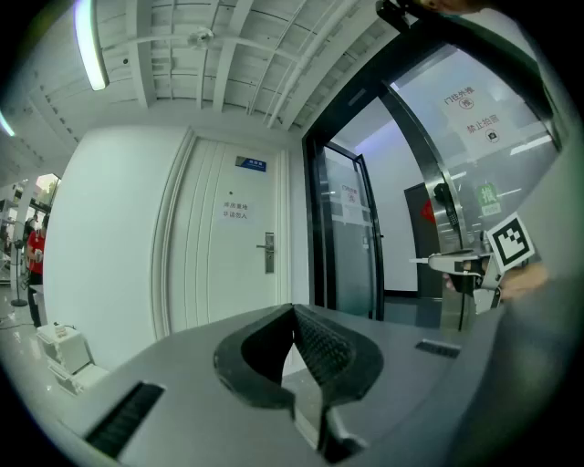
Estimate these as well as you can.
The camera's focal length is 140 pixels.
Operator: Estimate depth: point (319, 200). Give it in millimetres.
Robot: The camera is 1285 mm from point (319, 200).
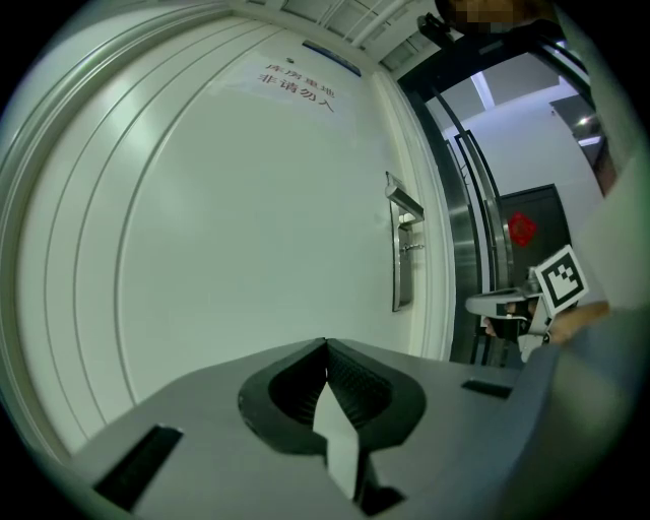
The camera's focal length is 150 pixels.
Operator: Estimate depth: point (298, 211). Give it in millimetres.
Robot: The camera is 214 mm from point (298, 211).
